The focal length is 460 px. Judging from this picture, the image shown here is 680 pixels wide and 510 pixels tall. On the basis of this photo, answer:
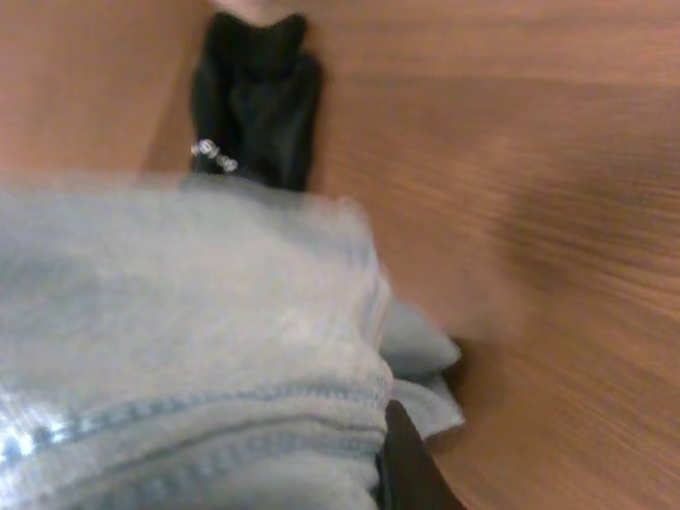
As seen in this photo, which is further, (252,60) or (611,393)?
(252,60)

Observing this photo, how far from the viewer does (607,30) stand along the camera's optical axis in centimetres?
24.9

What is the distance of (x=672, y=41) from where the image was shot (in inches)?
8.73

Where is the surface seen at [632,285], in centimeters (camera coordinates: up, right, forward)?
(-1.4, 13.9, 20.8)

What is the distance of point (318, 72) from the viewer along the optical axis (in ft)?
1.486

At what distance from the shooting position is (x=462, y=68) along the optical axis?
0.323 meters

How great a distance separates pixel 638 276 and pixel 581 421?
74 mm

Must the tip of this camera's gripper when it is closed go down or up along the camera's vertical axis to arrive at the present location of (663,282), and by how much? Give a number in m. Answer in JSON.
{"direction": "up", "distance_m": 0.022}

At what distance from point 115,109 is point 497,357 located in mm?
740

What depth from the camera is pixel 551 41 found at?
27.4 cm

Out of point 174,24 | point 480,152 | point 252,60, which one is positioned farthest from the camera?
point 174,24

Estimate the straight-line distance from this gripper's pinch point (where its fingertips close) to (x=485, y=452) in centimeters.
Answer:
17.8

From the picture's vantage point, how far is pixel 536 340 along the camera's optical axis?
236 mm

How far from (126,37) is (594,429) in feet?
2.703

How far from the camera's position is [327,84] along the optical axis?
446 mm

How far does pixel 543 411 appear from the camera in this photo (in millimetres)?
224

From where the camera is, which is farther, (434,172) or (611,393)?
(434,172)

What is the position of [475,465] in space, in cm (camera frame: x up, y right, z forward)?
(-11.4, 7.3, 24.3)

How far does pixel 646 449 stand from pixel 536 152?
164mm

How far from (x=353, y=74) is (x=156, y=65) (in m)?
0.501

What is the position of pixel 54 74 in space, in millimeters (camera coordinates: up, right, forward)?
(268, -422, 703)

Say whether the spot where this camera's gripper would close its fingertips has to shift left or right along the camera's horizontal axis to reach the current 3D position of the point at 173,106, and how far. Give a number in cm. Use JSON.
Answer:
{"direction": "left", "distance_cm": 27.6}

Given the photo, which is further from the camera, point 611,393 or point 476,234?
point 476,234

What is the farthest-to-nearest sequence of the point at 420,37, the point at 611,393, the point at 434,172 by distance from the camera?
1. the point at 420,37
2. the point at 434,172
3. the point at 611,393

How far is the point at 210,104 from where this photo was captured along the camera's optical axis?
18.19 inches

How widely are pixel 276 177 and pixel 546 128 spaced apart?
0.239 m

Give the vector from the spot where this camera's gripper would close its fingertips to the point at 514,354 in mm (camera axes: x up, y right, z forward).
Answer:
(-19, 89, 148)
